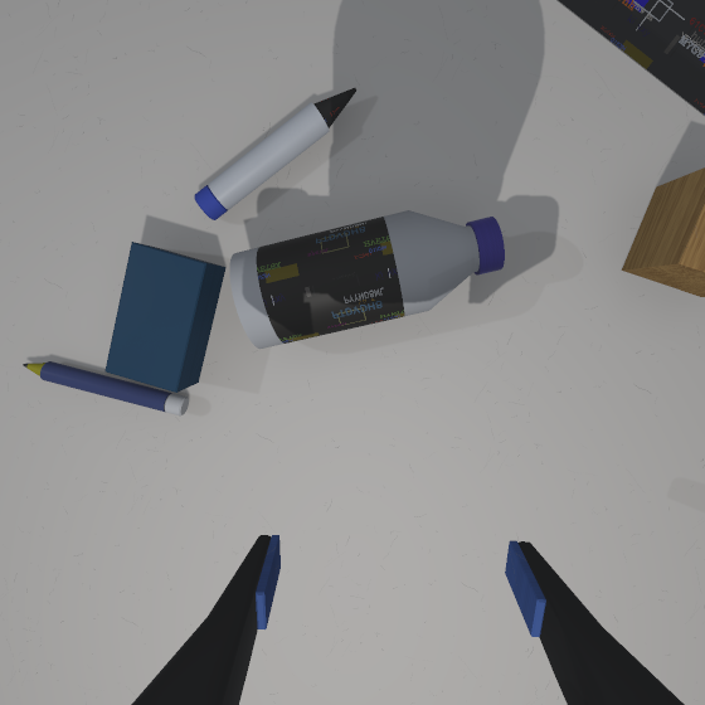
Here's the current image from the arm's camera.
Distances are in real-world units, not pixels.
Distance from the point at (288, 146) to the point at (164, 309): 5 inches
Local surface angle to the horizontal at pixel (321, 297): 17°
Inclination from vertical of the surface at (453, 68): 90°
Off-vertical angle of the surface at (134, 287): 90°
